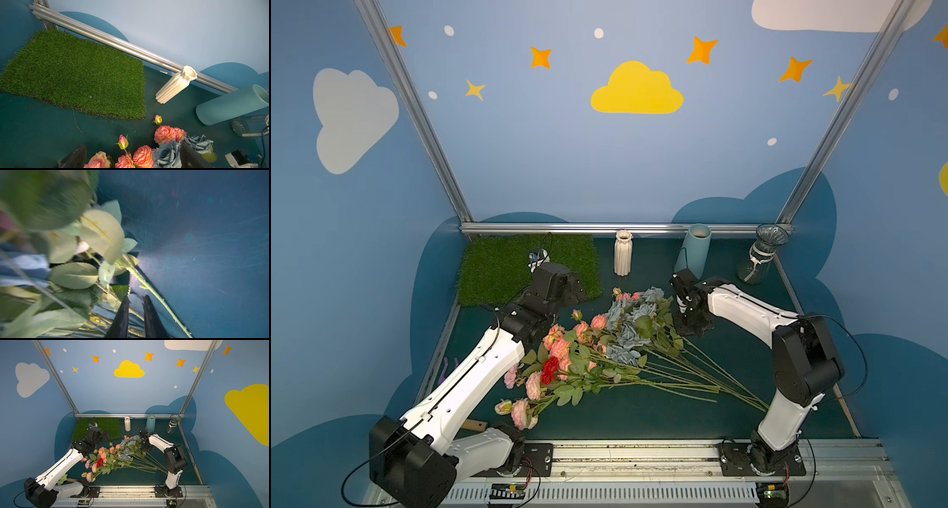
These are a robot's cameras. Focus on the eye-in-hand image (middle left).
- Teleop question: on the wrist feed, do I drive up or down to aim at the leafy stems at (135, 313)?
- It has to go down to point at the leafy stems at (135, 313).
